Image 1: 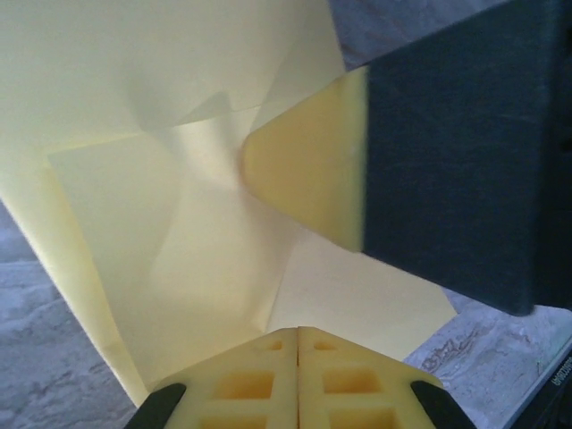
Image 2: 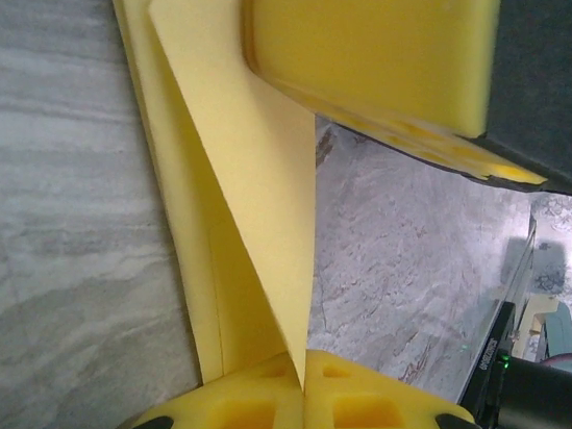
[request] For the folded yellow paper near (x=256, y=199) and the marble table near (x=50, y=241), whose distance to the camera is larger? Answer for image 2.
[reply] the folded yellow paper
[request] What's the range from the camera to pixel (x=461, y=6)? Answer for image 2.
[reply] 55 mm
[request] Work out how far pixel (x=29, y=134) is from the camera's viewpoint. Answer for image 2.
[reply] 51 mm
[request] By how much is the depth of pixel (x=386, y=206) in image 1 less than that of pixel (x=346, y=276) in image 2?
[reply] 58 mm
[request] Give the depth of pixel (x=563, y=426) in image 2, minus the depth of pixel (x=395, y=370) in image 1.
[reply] 218 mm
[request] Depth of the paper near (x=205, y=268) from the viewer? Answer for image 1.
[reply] 92 mm
